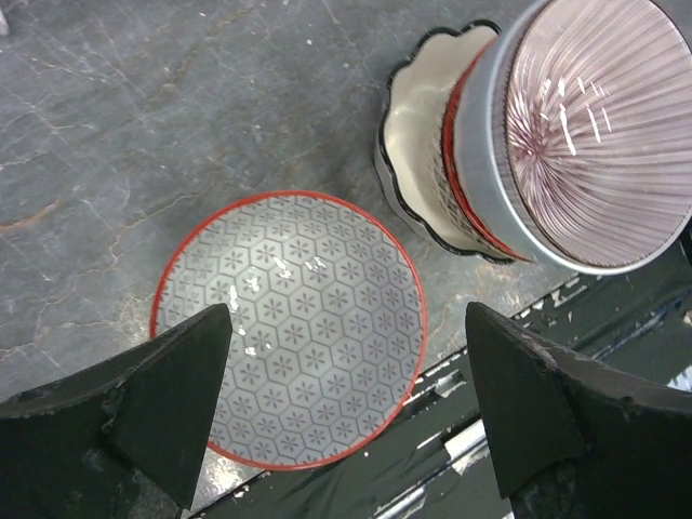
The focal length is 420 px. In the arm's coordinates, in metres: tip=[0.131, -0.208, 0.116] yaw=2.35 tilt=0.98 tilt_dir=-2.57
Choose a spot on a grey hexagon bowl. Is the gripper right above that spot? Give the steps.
Grey hexagon bowl: at (318, 285)
Spot straight below the gripper: (305, 305)
Gap right in the image ≈ 0.006 m
Gap up in the image ≈ 0.011 m
Image right, in the arm's axes = (cos(yaw), sin(yaw)) = (cos(2.35), sin(2.35)) = (-0.703, 0.711)
Image up, in the arm's axes = (-sin(yaw), cos(yaw)) = (-0.711, -0.703)
Move = gap right × image right + gap up × image up = 0.006 × (-0.703, 0.711) + 0.011 × (-0.711, -0.703) = (-0.012, -0.003) m
New position = tip + move = (0.131, -0.208) + (-0.012, -0.003) = (0.119, -0.211) m
Length of the move = √((-0.012)² + (-0.003)²) = 0.012 m
Lined up (within 0.02 m)? 0.012 < 0.02, so yes
